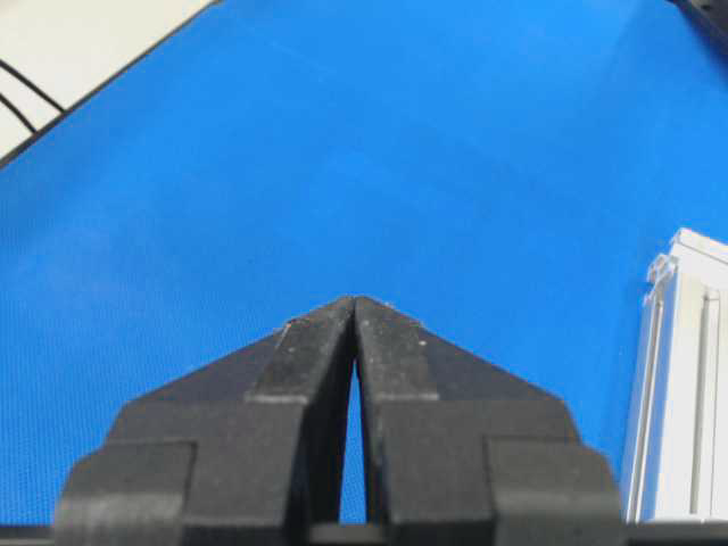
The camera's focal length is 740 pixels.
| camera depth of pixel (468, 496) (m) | 0.078 |
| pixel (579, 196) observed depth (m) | 0.366 |
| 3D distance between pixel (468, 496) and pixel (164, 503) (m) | 0.032 |
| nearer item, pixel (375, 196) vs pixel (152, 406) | pixel (152, 406) |
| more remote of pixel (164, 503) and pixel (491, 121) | pixel (491, 121) |
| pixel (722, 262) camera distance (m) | 0.314 |
